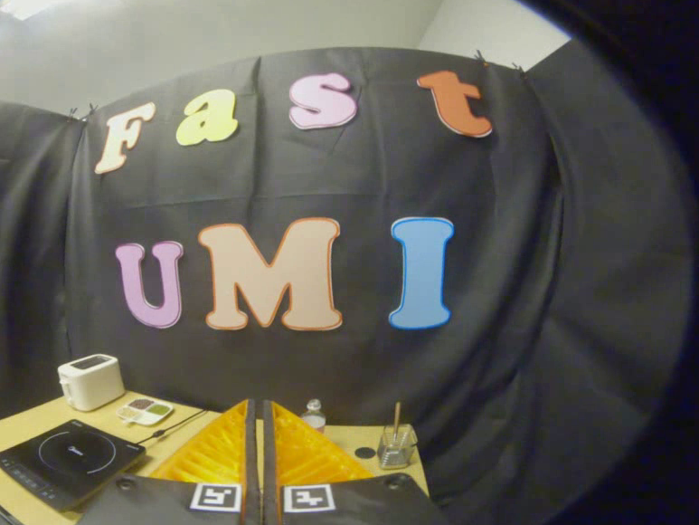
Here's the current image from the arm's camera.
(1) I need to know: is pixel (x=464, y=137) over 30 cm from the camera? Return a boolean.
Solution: true
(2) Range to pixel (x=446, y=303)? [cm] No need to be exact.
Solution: It's roughly 69 cm from the lens.
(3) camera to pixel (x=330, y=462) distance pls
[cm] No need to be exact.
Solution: That's 8 cm.
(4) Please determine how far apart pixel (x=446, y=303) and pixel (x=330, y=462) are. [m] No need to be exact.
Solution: They're about 0.66 m apart.
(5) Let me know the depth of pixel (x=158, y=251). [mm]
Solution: Somewhere near 676 mm.
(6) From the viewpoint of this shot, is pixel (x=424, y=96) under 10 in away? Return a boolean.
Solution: false
